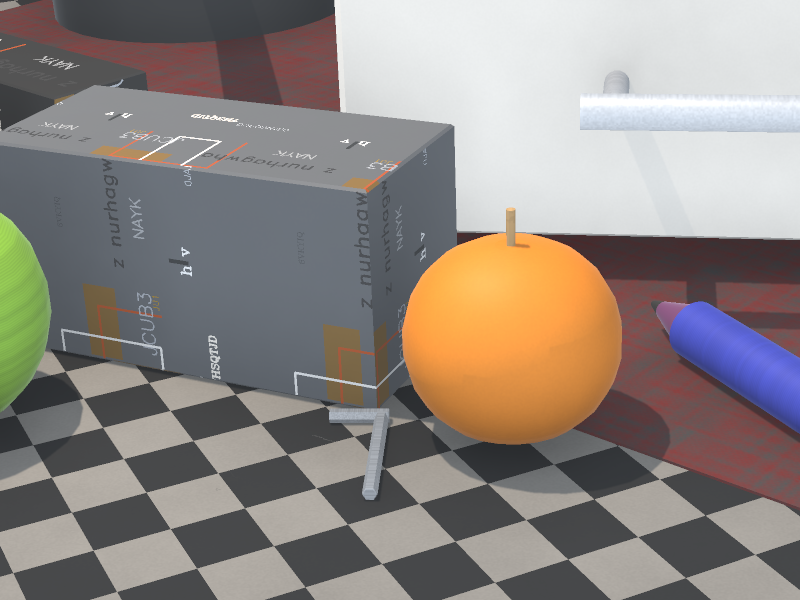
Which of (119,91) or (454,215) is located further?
(119,91)

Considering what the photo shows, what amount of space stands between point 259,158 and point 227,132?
0.027 m

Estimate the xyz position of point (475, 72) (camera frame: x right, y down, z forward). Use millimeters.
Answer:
(24, -73, 514)

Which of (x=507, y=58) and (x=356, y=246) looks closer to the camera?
(x=356, y=246)

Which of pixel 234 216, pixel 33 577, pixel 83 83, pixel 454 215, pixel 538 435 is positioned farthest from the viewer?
pixel 83 83

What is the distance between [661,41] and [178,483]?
0.204m

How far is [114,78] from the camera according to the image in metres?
0.644

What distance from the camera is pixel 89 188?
47.2 cm

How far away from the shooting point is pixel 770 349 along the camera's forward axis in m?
0.448

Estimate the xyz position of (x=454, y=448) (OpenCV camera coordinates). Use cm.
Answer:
(1.5, 4.1, 44.1)

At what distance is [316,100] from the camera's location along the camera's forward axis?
0.732 m

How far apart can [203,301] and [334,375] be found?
0.149ft

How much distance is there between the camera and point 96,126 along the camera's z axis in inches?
19.30

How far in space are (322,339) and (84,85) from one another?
229 mm

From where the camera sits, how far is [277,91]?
2.450 feet

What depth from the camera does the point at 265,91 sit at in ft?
2.453

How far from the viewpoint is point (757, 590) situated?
14.77 inches
